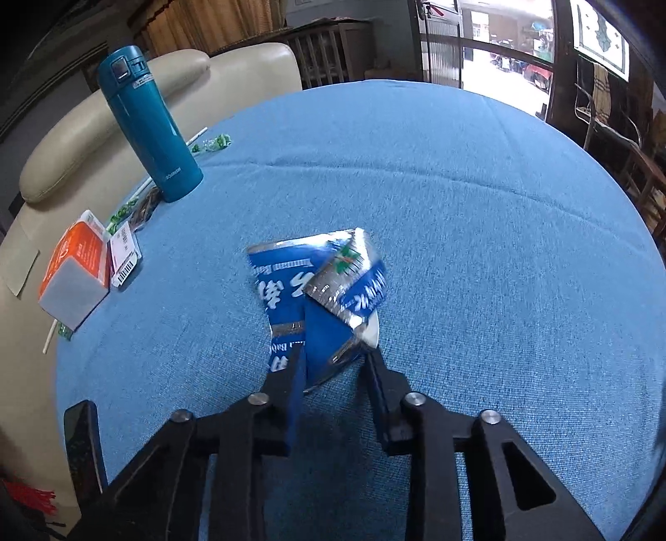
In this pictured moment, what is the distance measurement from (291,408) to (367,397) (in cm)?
5.2

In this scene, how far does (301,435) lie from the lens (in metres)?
0.112

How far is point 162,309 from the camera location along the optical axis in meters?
0.176

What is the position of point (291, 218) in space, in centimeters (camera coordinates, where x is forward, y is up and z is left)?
(20.2, 5.5, 3.3)

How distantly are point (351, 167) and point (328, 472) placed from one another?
0.244 meters

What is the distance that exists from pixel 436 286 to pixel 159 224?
0.991 ft

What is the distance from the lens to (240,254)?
19.0cm

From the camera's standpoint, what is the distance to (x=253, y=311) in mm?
159

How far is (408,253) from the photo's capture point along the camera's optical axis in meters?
0.162

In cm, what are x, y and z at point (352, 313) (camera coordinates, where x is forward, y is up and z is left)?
(12.3, -1.3, -1.0)

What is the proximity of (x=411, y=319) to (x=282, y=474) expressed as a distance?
10.9 centimetres

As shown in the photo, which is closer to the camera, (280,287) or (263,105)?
(280,287)

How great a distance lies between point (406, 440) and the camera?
6.5cm

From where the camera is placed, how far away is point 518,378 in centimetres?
10.4

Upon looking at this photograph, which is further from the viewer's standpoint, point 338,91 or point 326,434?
point 338,91

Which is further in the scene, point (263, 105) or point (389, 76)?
point (389, 76)

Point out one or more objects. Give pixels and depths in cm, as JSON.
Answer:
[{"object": "crushed blue-and-silver foil wrapper", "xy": [321, 287], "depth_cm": 13.2}]

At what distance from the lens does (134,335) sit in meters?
0.167
